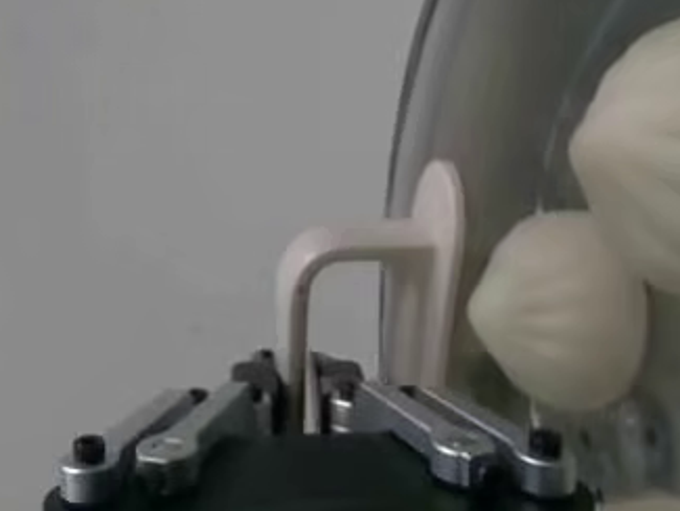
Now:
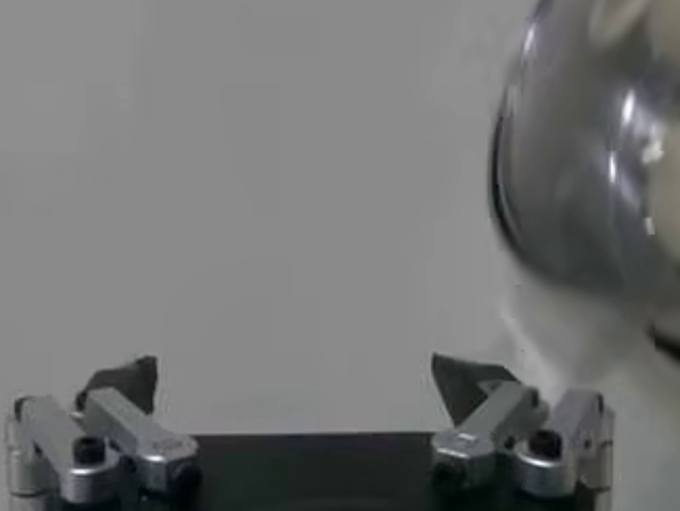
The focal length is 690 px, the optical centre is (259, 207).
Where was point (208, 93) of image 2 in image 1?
[121, 403]
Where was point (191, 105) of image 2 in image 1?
[110, 422]
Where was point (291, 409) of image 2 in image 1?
out of view
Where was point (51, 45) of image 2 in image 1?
out of view
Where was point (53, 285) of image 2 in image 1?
out of view
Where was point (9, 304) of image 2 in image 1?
out of view
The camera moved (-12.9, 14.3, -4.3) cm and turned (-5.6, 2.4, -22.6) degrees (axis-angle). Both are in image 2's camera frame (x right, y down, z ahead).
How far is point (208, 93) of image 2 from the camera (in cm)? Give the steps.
Match in image 1: (121, 403)
Lens distortion: small
With the camera's turn undone = (121, 403) rotated by (5.6, -2.4, 22.6) degrees = (43, 263)
Parallax in y = 263 - 93 = 170 px
Pixels from centre = 263 - 207 = 56 px
Depth = (focal length * move down - pixels from centre * move ahead) / parallax = (690 * 14.3 - 56 * (-4.3)) / 170 = (9867 - (-240.8)) / 170 = 10107.8 / 170 = 59.5 cm
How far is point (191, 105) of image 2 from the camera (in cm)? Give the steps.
Match in image 1: (110, 422)
Lens distortion: small
With the camera's turn undone = (110, 422) rotated by (5.6, -2.4, 22.6) degrees = (26, 276)
Parallax in y = 276 - 105 = 171 px
Pixels from centre = 276 - 207 = 69 px
Depth = (focal length * move down - pixels from centre * move ahead) / parallax = (690 * 14.3 - 69 * (-4.3)) / 171 = (9867 - (-296.7)) / 171 = 10163.7 / 171 = 59.4 cm
